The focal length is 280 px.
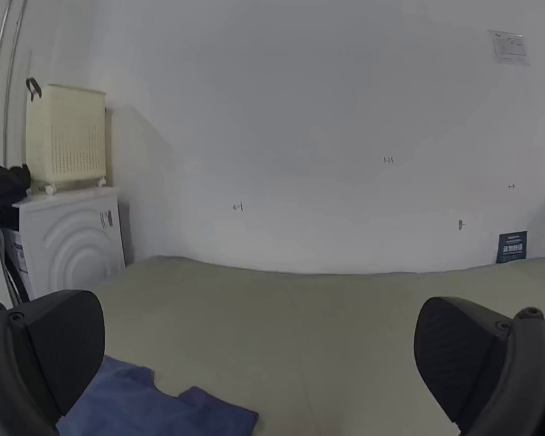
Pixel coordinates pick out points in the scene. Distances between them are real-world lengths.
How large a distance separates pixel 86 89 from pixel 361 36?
130.2cm

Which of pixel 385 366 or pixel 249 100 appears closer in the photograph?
pixel 385 366

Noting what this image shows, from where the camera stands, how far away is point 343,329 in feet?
2.41

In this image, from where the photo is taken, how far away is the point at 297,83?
41.23 inches

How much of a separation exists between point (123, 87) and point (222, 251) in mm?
1018

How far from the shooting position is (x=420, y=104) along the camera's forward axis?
3.159 feet

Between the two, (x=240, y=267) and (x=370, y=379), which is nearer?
(x=370, y=379)

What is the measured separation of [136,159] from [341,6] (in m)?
1.24

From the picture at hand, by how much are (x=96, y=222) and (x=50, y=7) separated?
5.574 ft

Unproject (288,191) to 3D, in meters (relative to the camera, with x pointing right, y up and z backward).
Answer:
(0.069, 0.110, -1.154)

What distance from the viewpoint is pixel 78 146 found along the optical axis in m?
1.07

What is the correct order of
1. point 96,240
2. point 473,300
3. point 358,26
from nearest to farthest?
point 473,300, point 358,26, point 96,240

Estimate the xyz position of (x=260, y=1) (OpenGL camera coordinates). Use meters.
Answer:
(-0.049, 0.970, -0.986)

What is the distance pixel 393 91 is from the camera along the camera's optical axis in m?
0.97

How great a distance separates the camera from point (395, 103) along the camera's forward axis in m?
0.98

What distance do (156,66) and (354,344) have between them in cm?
142.8

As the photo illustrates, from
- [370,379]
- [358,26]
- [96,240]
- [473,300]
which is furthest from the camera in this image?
[96,240]

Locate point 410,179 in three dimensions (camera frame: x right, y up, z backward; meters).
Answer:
(0.562, 0.139, -1.039)

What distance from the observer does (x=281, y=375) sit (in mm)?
562

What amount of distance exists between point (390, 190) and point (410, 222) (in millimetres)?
163

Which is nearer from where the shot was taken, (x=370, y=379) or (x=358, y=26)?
(x=370, y=379)

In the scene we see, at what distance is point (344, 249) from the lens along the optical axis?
1152mm

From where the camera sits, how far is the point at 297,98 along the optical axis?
41.84 inches
